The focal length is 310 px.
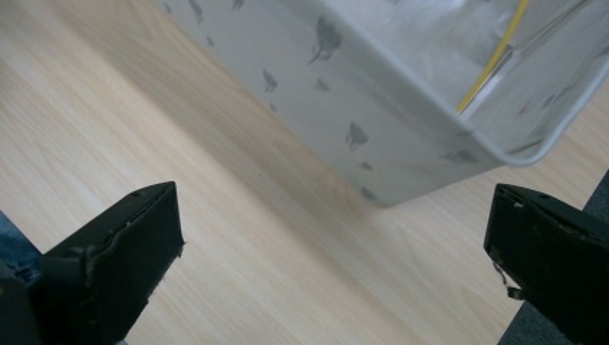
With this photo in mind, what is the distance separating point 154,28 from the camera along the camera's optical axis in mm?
373

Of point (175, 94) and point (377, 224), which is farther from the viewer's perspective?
point (175, 94)

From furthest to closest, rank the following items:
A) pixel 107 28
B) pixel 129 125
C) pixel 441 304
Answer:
1. pixel 107 28
2. pixel 129 125
3. pixel 441 304

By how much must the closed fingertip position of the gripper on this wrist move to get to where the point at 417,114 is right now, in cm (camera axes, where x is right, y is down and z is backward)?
(5.1, -3.7, -5.1)

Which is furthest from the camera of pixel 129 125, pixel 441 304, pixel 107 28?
pixel 107 28

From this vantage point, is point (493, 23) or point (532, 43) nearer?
point (532, 43)

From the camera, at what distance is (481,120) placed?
295mm

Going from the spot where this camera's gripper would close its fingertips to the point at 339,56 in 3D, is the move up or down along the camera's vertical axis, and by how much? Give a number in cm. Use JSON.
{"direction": "up", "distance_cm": 7.2}

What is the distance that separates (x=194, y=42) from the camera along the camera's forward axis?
0.370m

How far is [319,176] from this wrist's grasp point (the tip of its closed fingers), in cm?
22.7

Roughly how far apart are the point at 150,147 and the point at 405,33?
328 mm

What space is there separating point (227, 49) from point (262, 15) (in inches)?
4.27

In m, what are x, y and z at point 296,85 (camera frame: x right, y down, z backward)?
(-0.006, -0.067, -0.242)

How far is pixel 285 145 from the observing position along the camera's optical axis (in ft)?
1.134

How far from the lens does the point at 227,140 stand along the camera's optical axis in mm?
344

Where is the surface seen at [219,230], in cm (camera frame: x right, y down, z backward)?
(-8.7, 6.0, -32.0)

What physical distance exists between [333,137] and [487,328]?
9.73 inches

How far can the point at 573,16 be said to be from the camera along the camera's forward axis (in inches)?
11.53

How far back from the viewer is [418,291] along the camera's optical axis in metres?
0.315

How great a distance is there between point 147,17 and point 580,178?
0.540 m

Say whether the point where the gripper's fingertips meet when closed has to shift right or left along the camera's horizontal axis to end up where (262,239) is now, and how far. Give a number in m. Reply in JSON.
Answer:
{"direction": "left", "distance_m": 0.052}

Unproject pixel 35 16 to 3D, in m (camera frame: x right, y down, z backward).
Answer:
(-0.321, -0.186, -0.371)

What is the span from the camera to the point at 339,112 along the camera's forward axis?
224 millimetres

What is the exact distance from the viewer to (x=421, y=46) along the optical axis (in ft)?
1.242

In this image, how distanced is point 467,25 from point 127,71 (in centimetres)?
41.5

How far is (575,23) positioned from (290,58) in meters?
0.252

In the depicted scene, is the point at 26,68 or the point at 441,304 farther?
the point at 26,68
